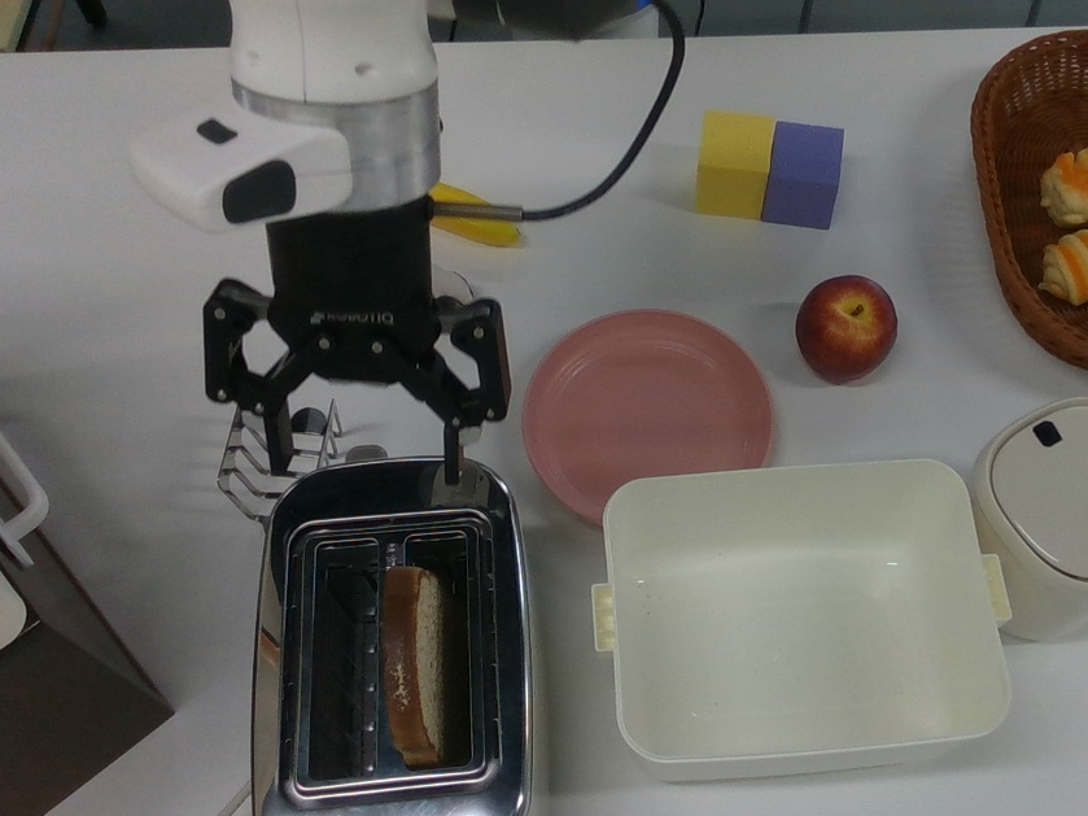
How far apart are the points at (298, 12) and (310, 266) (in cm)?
11.4
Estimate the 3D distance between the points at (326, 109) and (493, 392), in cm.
16.8
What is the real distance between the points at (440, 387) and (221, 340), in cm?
10.9
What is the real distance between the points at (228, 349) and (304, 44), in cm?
17.6
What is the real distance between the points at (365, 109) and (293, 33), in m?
0.04
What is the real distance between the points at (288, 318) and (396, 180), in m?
0.11
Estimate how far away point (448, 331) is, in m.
0.58
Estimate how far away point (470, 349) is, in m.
0.58
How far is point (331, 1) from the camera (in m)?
0.45
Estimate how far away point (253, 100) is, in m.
0.48
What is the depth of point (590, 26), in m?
0.55
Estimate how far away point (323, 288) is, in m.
0.53
